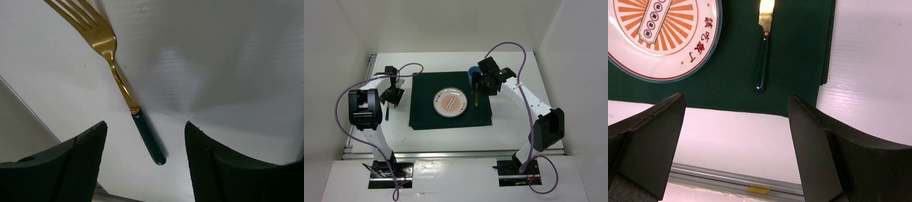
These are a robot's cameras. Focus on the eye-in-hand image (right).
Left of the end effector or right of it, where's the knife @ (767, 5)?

right

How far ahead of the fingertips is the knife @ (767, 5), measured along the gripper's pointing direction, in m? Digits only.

0.15

